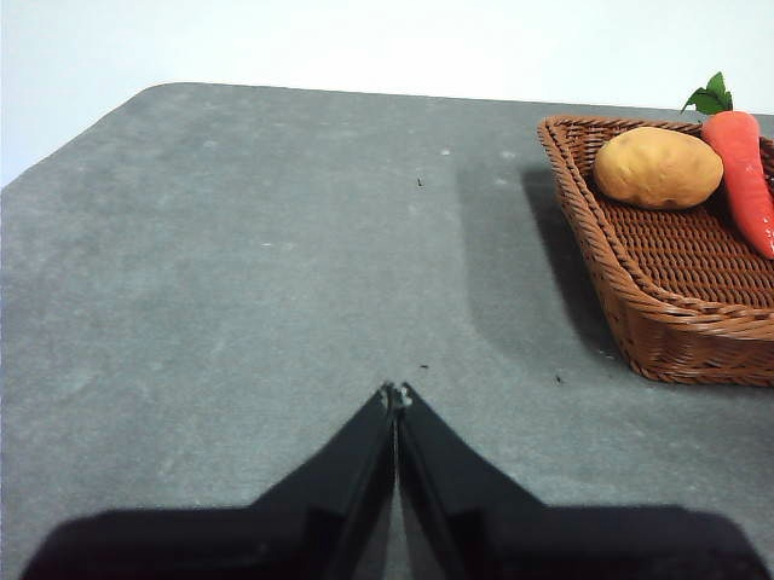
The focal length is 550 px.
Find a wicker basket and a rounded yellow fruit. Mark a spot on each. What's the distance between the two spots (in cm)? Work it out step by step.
Wicker basket: pixel (657, 262), depth ≈ 37.8 cm
Rounded yellow fruit: pixel (651, 168), depth ≈ 41.5 cm
Gap across the image ≈ 7.4 cm
Depth gap = 41.5 - 37.8 = 3.7 cm
Distance = sqrt(gap across the image^2 + depth gap^2) = sqrt(7.4^2 + 3.7^2) = 8.3 cm
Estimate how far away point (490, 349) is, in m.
0.312
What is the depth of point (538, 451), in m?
0.256
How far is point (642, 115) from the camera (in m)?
0.705
